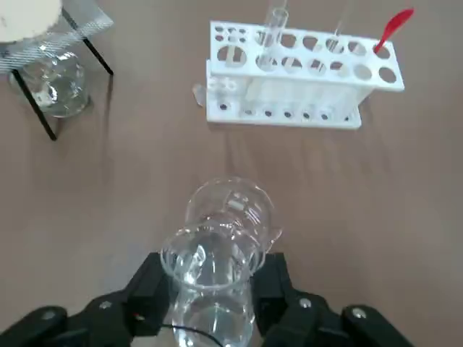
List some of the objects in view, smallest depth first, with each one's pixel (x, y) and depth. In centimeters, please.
- black metal tripod stand: [19, 79]; 25.7 cm
- glass test tube: [276, 20]; 26.7 cm
- white test tube rack: [317, 79]; 29.9 cm
- clear glass flask: [56, 82]; 30.6 cm

